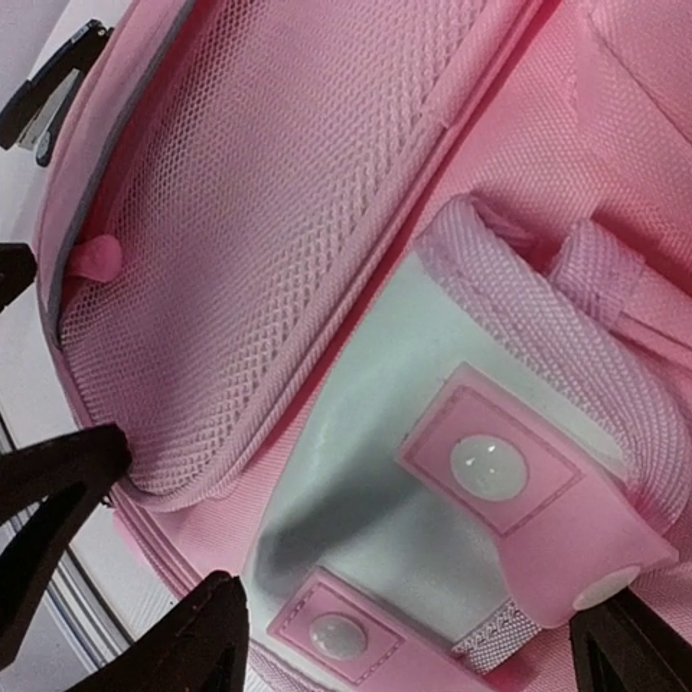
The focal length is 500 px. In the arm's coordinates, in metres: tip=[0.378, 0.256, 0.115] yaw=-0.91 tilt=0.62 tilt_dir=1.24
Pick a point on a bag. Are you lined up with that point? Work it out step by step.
Bag: pixel (470, 309)
Spot straight below the gripper: (424, 595)
Offset right in the image ≈ 0.011 m
Offset up in the image ≈ 0.057 m
Image right, in the arm's axes = (cos(yaw), sin(yaw)) = (cos(-0.91), sin(-0.91)) = (0.614, -0.790)
Image up, in the arm's axes = (-sin(yaw), cos(yaw)) = (0.790, 0.614)
Move = offset right × image right + offset up × image up = 0.011 × (0.614, -0.790) + 0.057 × (0.790, 0.614) = (0.052, 0.026) m
Target = tip + move = (0.378, 0.256) + (0.052, 0.026) = (0.430, 0.282) m
Distance to move = √(0.052² + 0.026²) = 0.058 m
Lined up (within 0.02 m)? 0.058 ≥ 0.02, so no
